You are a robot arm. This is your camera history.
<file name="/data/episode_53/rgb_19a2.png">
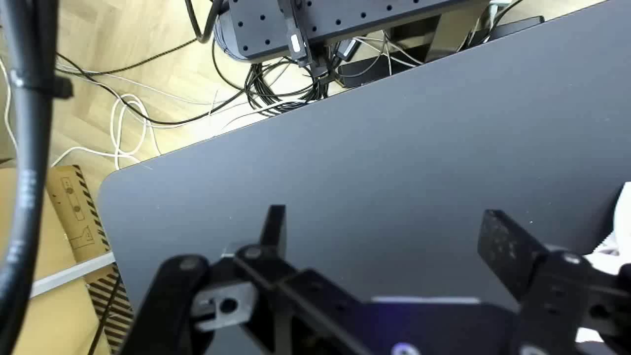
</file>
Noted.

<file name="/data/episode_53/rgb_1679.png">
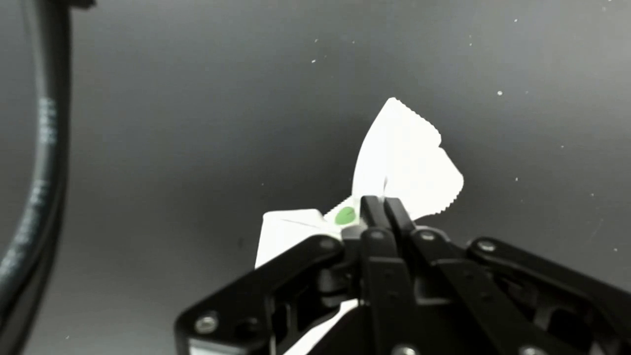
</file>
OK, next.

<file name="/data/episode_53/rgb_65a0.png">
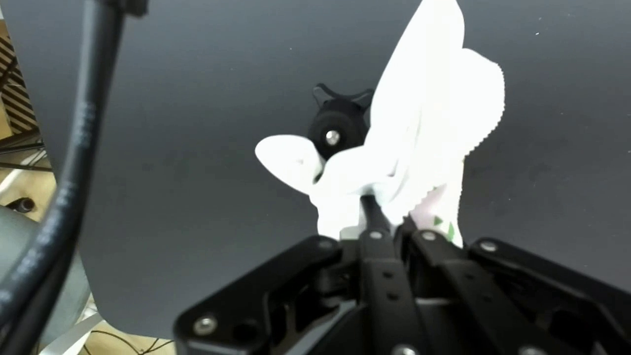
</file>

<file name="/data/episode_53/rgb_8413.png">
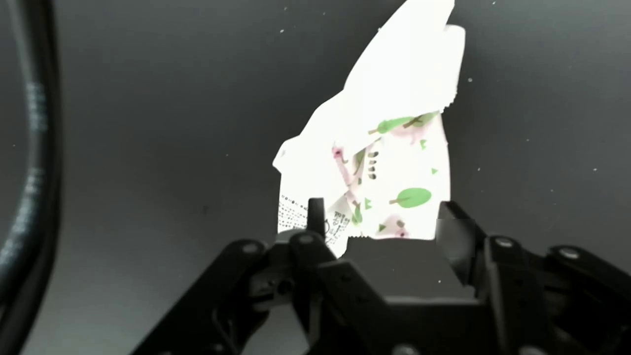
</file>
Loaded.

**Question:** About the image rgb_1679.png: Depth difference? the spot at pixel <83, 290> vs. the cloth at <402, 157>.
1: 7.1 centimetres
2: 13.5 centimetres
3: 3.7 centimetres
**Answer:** 2: 13.5 centimetres

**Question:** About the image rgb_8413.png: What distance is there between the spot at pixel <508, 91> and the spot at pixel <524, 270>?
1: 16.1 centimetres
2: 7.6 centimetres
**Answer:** 1: 16.1 centimetres

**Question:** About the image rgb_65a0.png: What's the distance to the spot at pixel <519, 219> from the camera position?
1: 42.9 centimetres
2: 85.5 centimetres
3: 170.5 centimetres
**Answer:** 1: 42.9 centimetres

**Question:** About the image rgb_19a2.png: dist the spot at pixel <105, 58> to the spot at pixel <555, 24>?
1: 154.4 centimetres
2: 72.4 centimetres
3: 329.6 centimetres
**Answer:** 1: 154.4 centimetres

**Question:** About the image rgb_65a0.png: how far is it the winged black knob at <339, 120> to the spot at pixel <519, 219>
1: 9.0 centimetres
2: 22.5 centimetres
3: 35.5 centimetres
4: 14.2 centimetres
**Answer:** 3: 35.5 centimetres

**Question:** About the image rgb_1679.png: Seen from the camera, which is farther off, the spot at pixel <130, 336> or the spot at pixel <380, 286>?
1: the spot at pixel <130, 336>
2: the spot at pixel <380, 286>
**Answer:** 1: the spot at pixel <130, 336>

